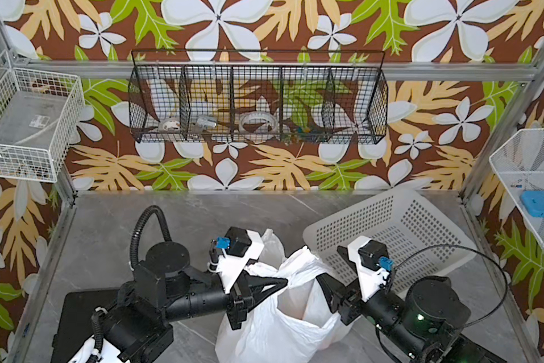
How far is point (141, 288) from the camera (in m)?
0.534
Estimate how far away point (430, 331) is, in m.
0.524
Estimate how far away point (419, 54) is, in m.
0.935
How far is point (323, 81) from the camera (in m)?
0.951
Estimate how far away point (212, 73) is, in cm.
93.6
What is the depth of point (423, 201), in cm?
107.8
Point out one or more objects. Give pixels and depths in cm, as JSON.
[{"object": "black wire basket", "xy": [204, 95], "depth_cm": 100.8}, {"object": "blue object in basket", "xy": [539, 203], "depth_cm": 84.1}]
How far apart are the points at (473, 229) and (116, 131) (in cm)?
102.7
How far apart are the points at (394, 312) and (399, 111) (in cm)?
65.2
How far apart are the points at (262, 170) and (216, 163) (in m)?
0.140
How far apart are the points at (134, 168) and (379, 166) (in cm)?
70.7
